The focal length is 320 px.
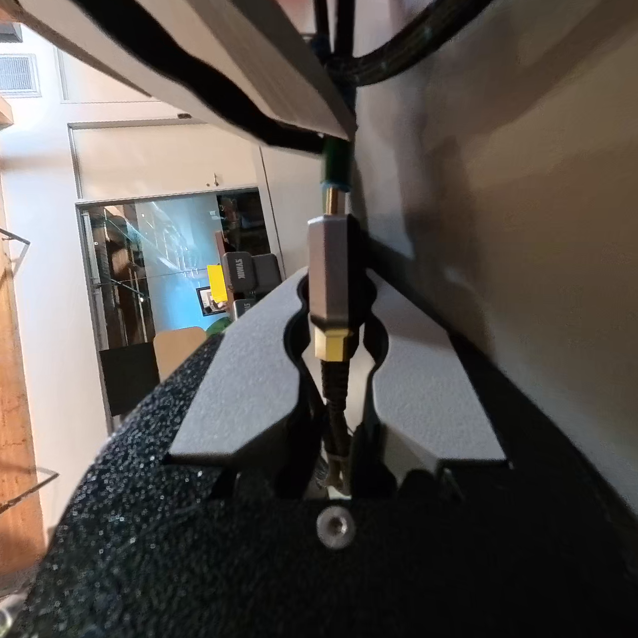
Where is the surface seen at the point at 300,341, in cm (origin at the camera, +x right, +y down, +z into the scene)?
(-0.6, 0.7, 10.8)

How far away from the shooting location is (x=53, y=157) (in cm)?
367.1

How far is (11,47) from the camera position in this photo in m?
3.650

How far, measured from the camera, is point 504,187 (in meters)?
0.069

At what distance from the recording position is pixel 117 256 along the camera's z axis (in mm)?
3765

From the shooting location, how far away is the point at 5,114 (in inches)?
136.89

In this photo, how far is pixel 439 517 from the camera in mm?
52

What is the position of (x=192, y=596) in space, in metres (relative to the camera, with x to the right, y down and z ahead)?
(-0.016, 0.036, 0.046)

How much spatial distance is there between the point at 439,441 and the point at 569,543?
2.4cm

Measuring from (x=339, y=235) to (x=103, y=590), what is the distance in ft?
0.294

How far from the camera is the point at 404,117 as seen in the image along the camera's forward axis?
0.101 metres

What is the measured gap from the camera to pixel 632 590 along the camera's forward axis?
0.153ft

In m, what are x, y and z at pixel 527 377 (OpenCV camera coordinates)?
(0.049, 0.013, 0.075)

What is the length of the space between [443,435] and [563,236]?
4.6 centimetres

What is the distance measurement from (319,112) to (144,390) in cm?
170.7

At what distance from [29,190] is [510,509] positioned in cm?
497.5

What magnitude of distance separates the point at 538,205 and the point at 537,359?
0.034 m

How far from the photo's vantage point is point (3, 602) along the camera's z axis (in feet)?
7.744
